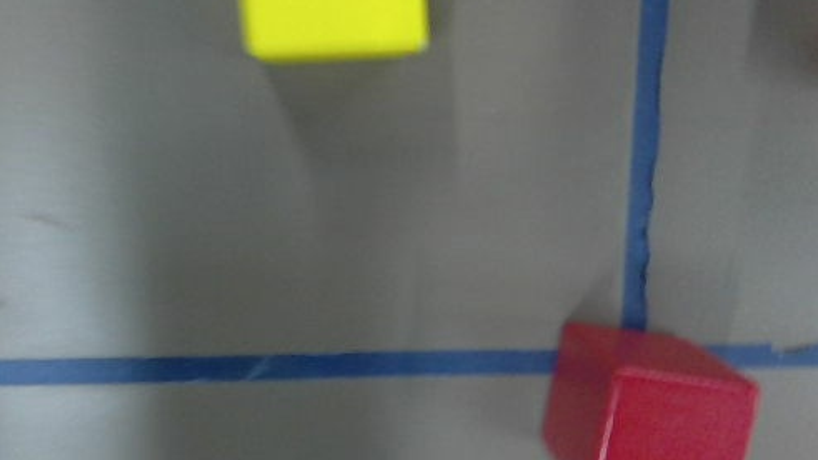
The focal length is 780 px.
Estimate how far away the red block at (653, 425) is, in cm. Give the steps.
True size ≈ 7.3 cm
Edges: (548, 404), (747, 445)
Apparent size = sqrt((747 - 548)^2 + (445 - 404)^2) = 203 px
Distance from the camera = focal length * true size / apparent size = 780 * 7.3 / 203 = 28.0 cm
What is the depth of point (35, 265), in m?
0.294
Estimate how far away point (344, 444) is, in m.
0.318
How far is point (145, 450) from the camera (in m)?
0.312
